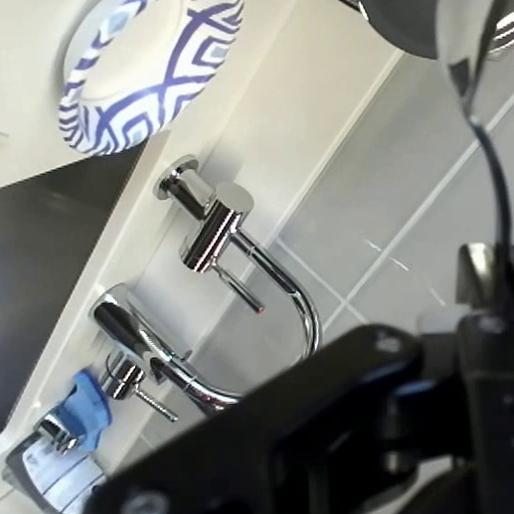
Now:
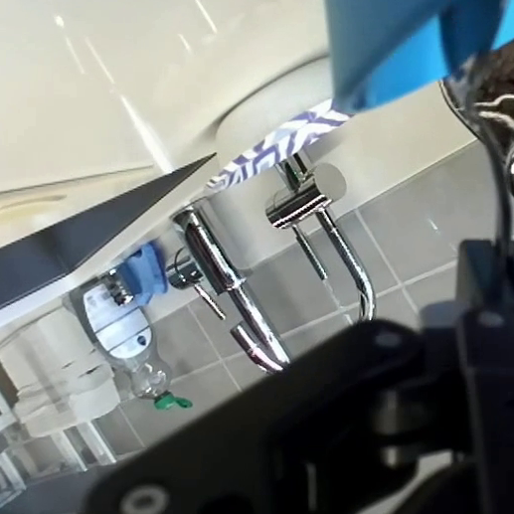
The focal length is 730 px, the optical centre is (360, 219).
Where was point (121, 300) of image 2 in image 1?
[65, 447]
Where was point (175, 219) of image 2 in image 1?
[95, 315]
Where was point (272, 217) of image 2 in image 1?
[190, 261]
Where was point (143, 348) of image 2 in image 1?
hidden
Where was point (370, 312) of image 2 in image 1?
[315, 325]
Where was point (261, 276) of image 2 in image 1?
[205, 359]
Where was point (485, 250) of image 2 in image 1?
on the gripper
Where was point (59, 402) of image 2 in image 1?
out of view
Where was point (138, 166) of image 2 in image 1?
out of view
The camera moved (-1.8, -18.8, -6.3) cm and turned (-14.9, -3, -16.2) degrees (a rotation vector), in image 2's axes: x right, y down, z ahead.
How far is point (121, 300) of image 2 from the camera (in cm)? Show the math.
Same point in image 1: (65, 447)
Lens distortion: small
With the camera's turn undone = (65, 447) rotated by (14.9, 3, 16.2) degrees = (94, 170)
Disparity in y = 170 - 300 = -130 px
Pixels from centre = 170 - 219 = -49 px
Depth = (focal length * move down - pixels from centre * move ahead) / disparity = (730 * (-18.8) - (-49) * (-6.3)) / (-130) = (-13724 - 308.7) / (-130) = -14032.7 / (-130) = 107.9 cm
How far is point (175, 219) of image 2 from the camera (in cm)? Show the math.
Same point in image 1: (95, 315)
Lens distortion: small
With the camera's turn undone = (95, 315) rotated by (14.9, 3, 16.2) degrees = (145, 54)
Disparity in y = 54 - 219 = -165 px
Pixels from centre = 54 - 219 = -165 px
Depth = (focal length * move down - pixels from centre * move ahead) / disparity = (730 * (-18.8) - (-165) * (-6.3)) / (-165) = (-13724 - 1039.5) / (-165) = -14763.5 / (-165) = 89.5 cm
